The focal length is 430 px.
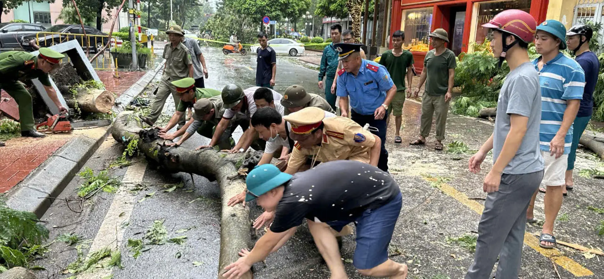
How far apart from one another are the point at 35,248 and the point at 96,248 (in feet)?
1.46

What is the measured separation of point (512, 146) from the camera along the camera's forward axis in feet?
7.34

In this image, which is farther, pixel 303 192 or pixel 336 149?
pixel 336 149

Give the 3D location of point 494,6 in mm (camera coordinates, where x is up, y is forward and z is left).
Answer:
(3993, 12953, -5810)

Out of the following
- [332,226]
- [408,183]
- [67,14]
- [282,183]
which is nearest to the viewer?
[282,183]

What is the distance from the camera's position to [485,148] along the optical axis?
2625 mm

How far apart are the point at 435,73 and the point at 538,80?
404 centimetres

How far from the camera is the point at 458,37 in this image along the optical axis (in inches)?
595

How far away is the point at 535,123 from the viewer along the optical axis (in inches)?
90.5

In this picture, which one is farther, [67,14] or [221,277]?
[67,14]

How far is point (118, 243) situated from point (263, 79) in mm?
5360

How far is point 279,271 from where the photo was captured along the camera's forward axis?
307 cm

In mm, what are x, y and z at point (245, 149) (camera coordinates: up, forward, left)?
(-105, 4645, 614)

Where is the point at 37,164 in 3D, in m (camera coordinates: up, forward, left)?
(-0.30, 5.06, 3.11)

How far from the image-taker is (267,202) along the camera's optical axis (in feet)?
7.63

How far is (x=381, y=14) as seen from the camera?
1927cm

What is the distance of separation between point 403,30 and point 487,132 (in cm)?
1118

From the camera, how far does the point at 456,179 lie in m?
4.99

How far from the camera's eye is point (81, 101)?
301 inches

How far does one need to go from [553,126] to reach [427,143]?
11.0ft

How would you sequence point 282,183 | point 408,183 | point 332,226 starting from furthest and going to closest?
point 408,183 > point 332,226 > point 282,183

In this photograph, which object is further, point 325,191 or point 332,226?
point 332,226

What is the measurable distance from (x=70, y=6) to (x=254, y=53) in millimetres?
12987
